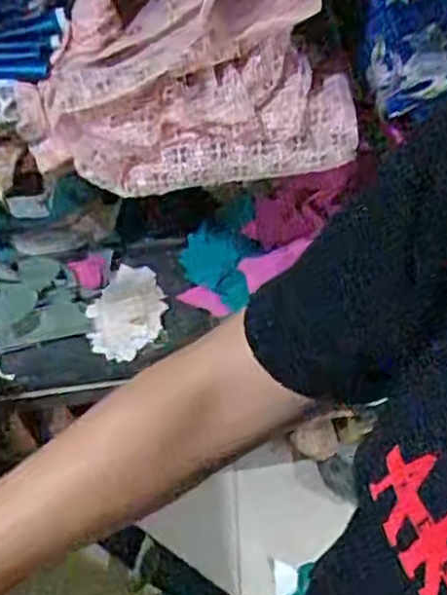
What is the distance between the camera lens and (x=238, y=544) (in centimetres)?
136.9

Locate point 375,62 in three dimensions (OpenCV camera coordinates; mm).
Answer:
(150, -230, 718)

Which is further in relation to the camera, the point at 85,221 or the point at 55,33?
the point at 85,221

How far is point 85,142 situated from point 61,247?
1.190ft

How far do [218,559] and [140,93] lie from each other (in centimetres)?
95.1

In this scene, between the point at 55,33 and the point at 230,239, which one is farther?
the point at 230,239

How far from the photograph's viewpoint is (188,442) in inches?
14.89

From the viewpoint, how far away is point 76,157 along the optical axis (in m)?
0.723

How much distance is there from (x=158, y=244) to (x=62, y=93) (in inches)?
14.86

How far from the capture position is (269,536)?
1.383 m

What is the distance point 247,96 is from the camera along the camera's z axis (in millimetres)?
708

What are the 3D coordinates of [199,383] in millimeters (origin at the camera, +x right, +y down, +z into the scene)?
(-13, 45, 379)

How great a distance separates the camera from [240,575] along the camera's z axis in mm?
1343

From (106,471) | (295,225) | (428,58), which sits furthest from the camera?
(295,225)

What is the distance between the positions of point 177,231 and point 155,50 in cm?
38.5

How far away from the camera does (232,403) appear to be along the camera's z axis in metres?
0.367

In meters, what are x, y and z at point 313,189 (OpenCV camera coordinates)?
(0.128, -0.152, 1.024)

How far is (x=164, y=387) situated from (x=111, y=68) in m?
0.416

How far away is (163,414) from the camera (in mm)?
380

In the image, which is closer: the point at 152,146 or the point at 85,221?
the point at 152,146

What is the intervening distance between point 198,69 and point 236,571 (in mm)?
980

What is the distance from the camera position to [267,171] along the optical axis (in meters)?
0.742

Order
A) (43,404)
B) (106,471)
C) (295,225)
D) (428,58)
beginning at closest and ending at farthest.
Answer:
(106,471), (428,58), (43,404), (295,225)
